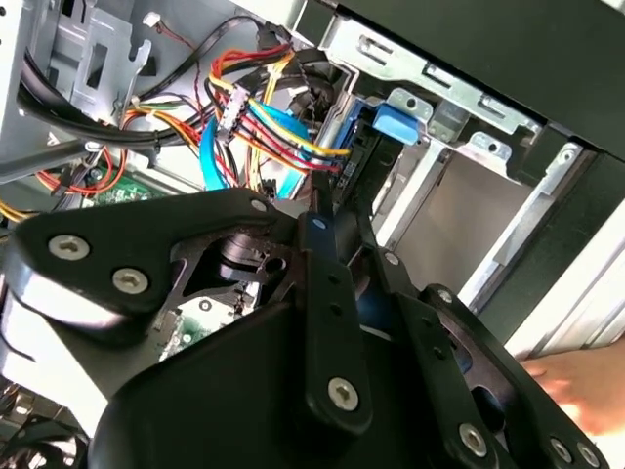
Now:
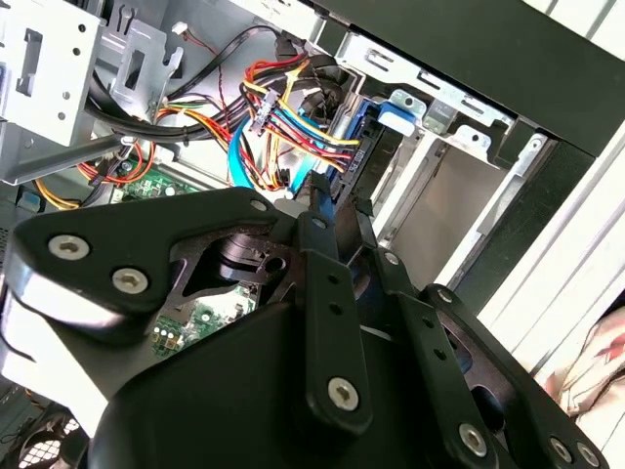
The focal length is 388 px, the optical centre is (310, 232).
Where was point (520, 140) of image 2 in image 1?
[549, 150]
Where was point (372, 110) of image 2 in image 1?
[366, 113]
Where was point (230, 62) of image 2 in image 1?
[210, 57]
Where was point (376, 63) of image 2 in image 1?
[371, 56]
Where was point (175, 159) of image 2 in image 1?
[150, 166]
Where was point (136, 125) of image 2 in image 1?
[96, 129]
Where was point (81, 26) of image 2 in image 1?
[1, 9]
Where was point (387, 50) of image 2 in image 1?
[384, 38]
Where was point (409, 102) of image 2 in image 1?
[412, 103]
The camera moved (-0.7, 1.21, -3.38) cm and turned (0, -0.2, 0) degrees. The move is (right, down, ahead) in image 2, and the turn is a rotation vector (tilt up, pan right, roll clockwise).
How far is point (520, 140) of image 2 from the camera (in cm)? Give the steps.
In image 1: (549, 150)
Lens distortion: small
Corrected for the turn = (549, 150) rotated by (0, 0.2, 0) degrees = (551, 150)
Disparity in x = 551 - 520 = 31 px
Pixels from centre = 551 - 310 = 241 px
Depth = (focal length * move right - pixels from centre * move ahead) / disparity = (388 * (-0.7) - 241 * (-3.38)) / 31 = (-271.6 - (-814.58)) / 31 = 542.98 / 31 = 17.5 cm
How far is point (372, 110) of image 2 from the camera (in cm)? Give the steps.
In image 1: (366, 113)
Lens distortion: small
Corrected for the turn = (366, 113) rotated by (0, 0.2, 0) degrees = (367, 113)
Disparity in x = 367 - 372 = -5 px, too small to triangulate
Depth by eye: about 19.3 cm
